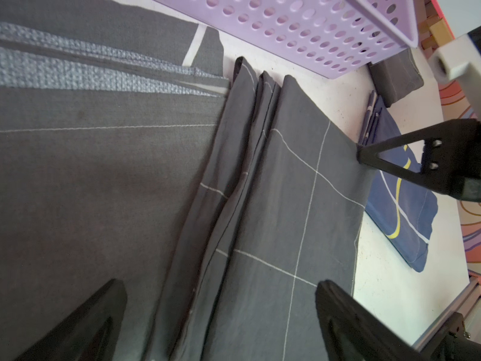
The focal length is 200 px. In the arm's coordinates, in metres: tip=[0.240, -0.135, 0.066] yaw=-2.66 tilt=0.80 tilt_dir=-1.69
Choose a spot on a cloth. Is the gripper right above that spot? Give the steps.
Cloth: at (402, 205)
Going straight down, the gripper lands at: (183, 268)
Offset right in the image ≈ 0.364 m
Offset up in the image ≈ 0.046 m
Image right, in the arm's axes = (cos(yaw), sin(yaw)) = (cos(-2.66), sin(-2.66)) = (-0.886, -0.463)
Image up, in the arm's axes = (-sin(yaw), cos(yaw)) = (0.463, -0.886)
Move = offset right × image right + offset up × image up = 0.364 × (-0.886, -0.463) + 0.046 × (0.463, -0.886) = (-0.301, -0.209) m
Target = tip + move = (0.240, -0.135) + (-0.301, -0.209) = (-0.061, -0.344) m
Distance to move = √((-0.301)² + (-0.209)²) = 0.366 m
Lined up (within 0.02 m)? 0.366 ≥ 0.02, so no
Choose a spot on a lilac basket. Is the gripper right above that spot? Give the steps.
Lilac basket: at (332, 35)
Going straight down, the gripper lands at: (183, 268)
Offset right in the image ≈ 0.121 m
Offset up in the image ≈ 0.185 m
Image right, in the arm's axes = (cos(yaw), sin(yaw)) = (cos(-2.66), sin(-2.66)) = (-0.886, -0.463)
Image up, in the arm's axes = (-sin(yaw), cos(yaw)) = (0.463, -0.886)
Move = offset right × image right + offset up × image up = 0.121 × (-0.886, -0.463) + 0.185 × (0.463, -0.886) = (-0.022, -0.220) m
Target = tip + move = (0.240, -0.135) + (-0.022, -0.220) = (0.218, -0.355) m
Distance to move = √((-0.022)² + (-0.220)²) = 0.221 m
Lined up (within 0.02 m)? 0.221 ≥ 0.02, so no
